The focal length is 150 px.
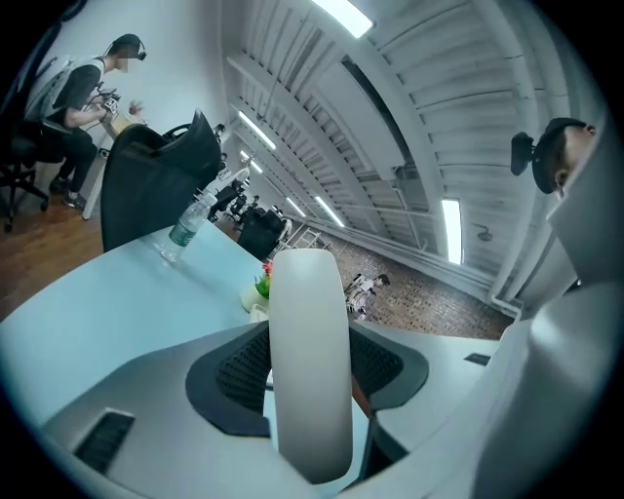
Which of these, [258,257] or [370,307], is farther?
[370,307]

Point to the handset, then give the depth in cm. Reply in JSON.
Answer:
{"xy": [310, 361], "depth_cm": 7.6}

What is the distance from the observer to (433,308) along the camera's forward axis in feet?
7.210

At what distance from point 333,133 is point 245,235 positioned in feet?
7.948

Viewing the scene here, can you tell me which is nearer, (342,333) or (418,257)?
(342,333)

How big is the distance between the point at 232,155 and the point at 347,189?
402.4 cm

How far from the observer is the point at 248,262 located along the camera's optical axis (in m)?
0.858

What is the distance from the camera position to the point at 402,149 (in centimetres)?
140.7

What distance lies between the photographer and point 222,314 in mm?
348

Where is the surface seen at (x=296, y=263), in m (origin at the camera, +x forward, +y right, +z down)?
(0.102, -0.011, 0.011)

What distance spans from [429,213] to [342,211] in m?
2.966

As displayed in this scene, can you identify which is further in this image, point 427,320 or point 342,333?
point 427,320

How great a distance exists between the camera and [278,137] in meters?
3.472

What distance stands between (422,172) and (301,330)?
2.054m

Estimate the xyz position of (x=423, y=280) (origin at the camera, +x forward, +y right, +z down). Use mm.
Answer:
(2631, 2345, 695)

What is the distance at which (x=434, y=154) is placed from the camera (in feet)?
4.079

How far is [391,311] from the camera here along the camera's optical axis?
2.687 metres

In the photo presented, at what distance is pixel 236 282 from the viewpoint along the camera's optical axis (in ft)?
1.817
